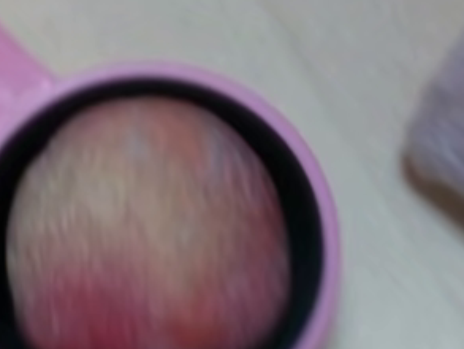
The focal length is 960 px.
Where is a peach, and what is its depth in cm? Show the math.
Position in the image: (151, 253)
Edges: (8, 251), (285, 231)
Size in the image = √((285 - 8)² + (251 - 231)²) = 278 px
True size ≈ 6.3 cm
Depth = focal length · true size / size in the image = 960 · 6.3 / 278 = 21.8 cm
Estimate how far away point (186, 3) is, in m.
0.27
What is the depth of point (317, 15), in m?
0.27
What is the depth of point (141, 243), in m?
0.20
